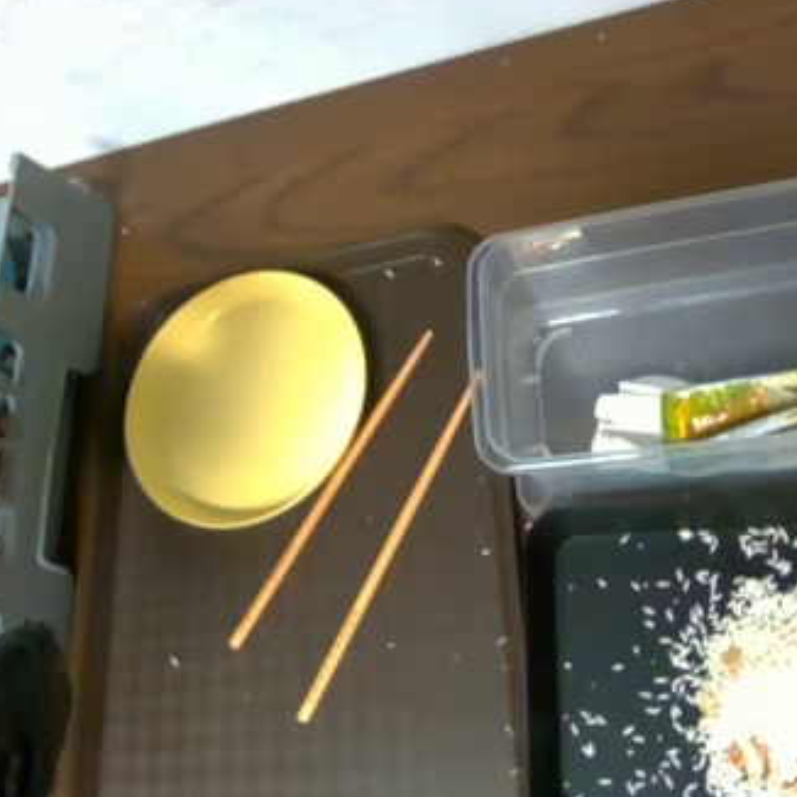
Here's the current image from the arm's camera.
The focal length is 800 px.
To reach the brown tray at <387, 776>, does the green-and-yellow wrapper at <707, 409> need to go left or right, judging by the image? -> left
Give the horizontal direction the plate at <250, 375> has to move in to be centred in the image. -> right
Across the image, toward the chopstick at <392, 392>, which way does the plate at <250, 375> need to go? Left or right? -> right
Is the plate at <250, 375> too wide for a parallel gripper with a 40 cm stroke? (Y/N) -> N
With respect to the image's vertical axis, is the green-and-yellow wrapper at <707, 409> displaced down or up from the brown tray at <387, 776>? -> up
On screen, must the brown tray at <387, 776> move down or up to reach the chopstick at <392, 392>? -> up
